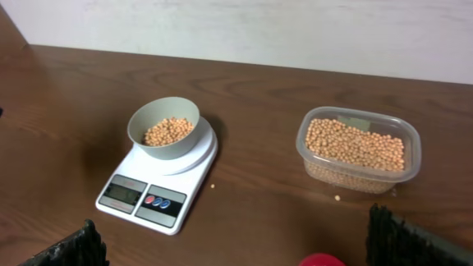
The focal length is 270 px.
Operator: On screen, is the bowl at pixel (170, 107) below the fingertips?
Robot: No
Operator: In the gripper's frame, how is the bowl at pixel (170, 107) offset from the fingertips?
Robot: Left: 0.104 m, down: 0.063 m, forward: 0.390 m
